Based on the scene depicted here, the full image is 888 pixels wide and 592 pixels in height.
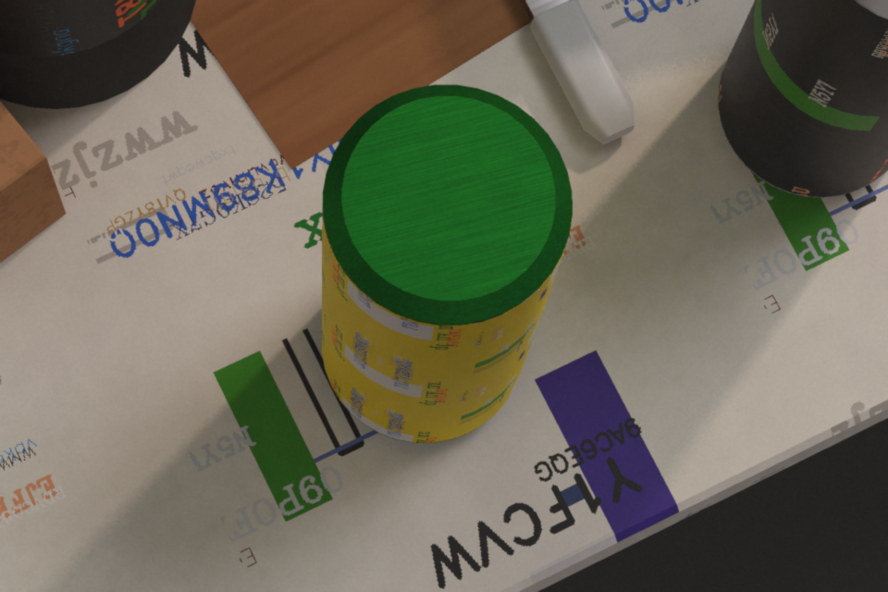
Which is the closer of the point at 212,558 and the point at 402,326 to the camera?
the point at 402,326

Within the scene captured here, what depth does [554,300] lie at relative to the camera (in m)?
0.64

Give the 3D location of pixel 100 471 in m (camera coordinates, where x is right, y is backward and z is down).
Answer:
(-0.089, -0.623, 0.045)

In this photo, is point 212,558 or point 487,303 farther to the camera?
point 212,558

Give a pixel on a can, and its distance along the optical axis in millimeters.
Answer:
[437,258], 503 millimeters

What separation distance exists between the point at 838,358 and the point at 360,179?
0.19 m

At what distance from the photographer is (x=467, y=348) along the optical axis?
526 millimetres

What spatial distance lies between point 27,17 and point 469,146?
5.23 inches

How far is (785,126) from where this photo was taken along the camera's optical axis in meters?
0.61

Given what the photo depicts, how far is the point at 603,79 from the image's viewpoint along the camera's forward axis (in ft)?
2.12

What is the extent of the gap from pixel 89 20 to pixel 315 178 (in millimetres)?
83

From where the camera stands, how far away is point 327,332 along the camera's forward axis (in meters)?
0.58

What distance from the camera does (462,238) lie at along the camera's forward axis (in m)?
0.50

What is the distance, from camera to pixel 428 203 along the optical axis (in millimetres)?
506

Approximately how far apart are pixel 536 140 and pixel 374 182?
3.6cm

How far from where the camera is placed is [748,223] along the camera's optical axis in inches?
25.55

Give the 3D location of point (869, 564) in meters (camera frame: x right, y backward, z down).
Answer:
(0.251, -1.427, 0.159)

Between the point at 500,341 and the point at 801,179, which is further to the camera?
the point at 801,179
